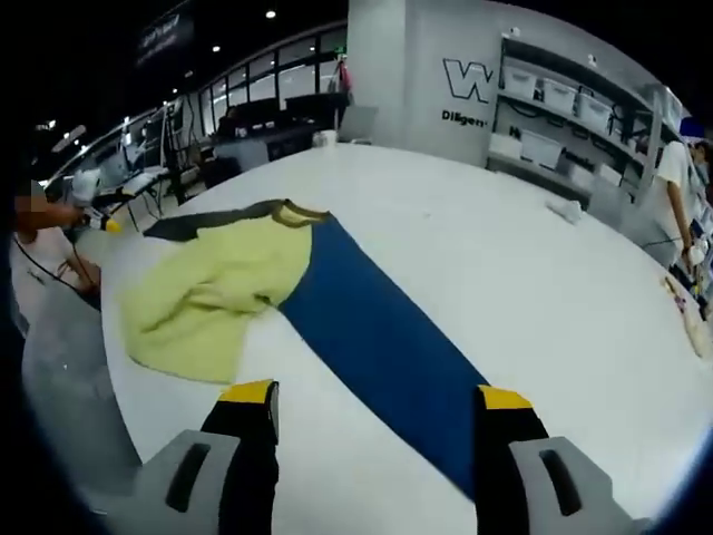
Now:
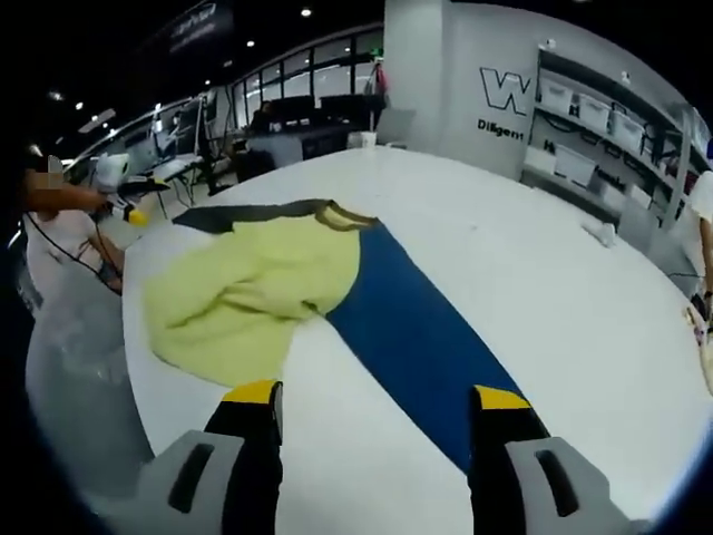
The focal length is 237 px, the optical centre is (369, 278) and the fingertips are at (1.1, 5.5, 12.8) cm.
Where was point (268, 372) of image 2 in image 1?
[228, 365]
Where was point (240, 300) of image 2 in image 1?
[203, 300]
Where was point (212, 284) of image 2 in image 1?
[178, 288]
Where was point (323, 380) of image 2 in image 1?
[277, 368]
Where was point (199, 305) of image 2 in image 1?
[166, 309]
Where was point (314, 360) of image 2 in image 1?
[268, 349]
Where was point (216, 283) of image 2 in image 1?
[182, 286]
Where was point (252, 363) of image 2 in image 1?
[214, 357]
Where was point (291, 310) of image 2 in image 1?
[245, 304]
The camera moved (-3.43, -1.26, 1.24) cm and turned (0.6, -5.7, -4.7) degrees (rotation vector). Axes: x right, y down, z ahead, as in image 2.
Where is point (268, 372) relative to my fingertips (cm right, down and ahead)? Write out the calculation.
Match in image 1: (228, 365)
Lens distortion: too large to triangulate
Estimated depth ≈ 20.6 cm
Right of the camera ≈ -10.0 cm
Down from the camera ≈ 9.3 cm
From the fingertips = (right, down, depth) - fingertips = (-10.0, 9.3, 20.6) - (1.1, 5.5, 12.8) = (-11.1, 3.8, 7.8) cm
Between the fingers? no
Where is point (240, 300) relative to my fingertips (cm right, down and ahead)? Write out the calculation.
Match in image 1: (203, 300)
Lens distortion: too large to triangulate
Estimated depth ≈ 26.2 cm
Right of the camera ≈ -16.0 cm
Down from the camera ≈ 2.7 cm
From the fingertips = (right, down, depth) - fingertips = (-16.0, 2.7, 26.2) - (1.1, 5.5, 12.8) = (-17.1, -2.8, 13.4) cm
Between the fingers? no
